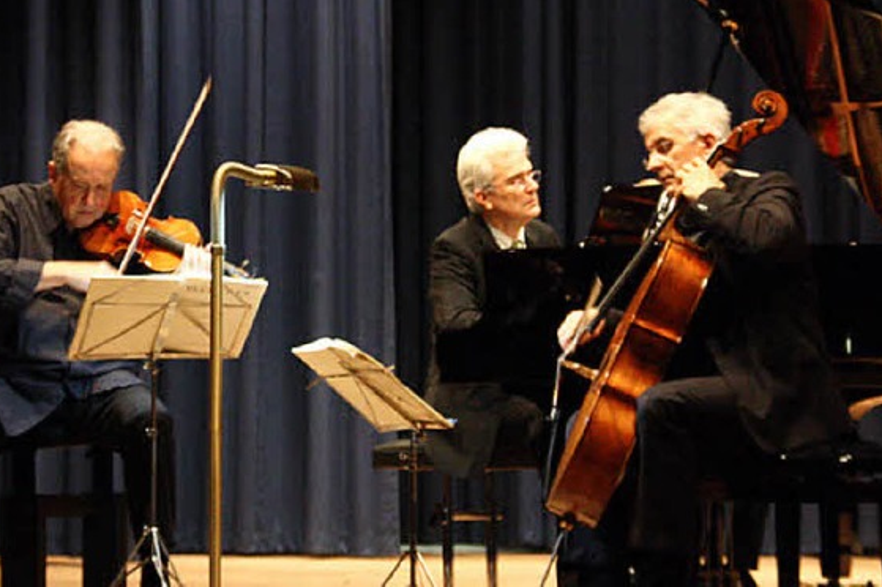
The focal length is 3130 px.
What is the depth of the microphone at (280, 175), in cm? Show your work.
Opposite edges: (245, 173), (319, 181)
True size parallel to the image plane ≈ 14.6 cm
Apparent size = √((319 − 245)² + (181 − 173)²) = 74 px
Distance from the camera = focal length × true size / apparent size = 3130 × 14.6 / 74 = 617.5 cm
